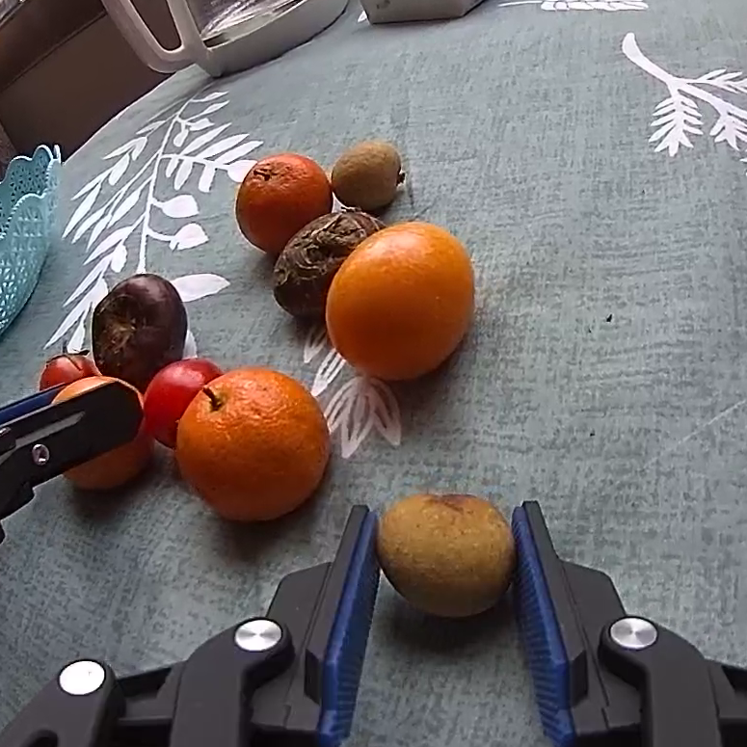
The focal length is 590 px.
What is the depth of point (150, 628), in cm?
13.3
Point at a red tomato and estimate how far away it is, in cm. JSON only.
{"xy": [179, 381], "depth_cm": 16.5}
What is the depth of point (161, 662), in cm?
12.5
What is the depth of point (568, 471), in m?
0.13
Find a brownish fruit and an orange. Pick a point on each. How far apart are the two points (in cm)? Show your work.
Brownish fruit: pixel (447, 550), depth ≈ 10.7 cm
Orange: pixel (399, 298), depth ≈ 14.5 cm
Difference in the image plane ≈ 5.3 cm
Depth difference = 14.5 − 10.7 = 3.8 cm
Distance = √(difference in the image plane² + depth difference²) = √(5.3² + 3.8²) = 6.5 cm
